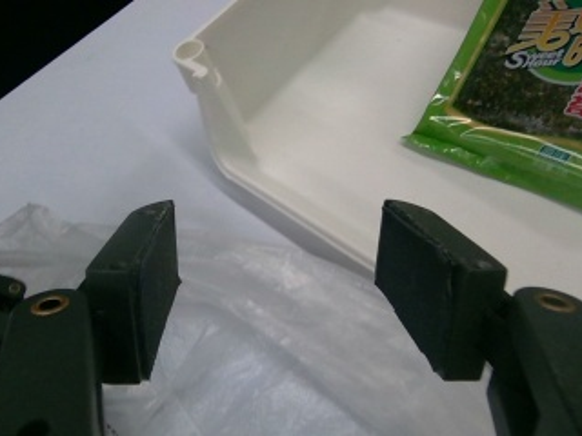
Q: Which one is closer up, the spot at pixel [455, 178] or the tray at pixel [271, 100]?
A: spot at pixel [455, 178]
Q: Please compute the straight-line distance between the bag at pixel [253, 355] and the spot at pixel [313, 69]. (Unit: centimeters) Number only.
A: 21.5
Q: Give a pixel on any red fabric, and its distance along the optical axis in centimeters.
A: Not found.
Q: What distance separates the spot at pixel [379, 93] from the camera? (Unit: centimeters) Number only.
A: 28.3
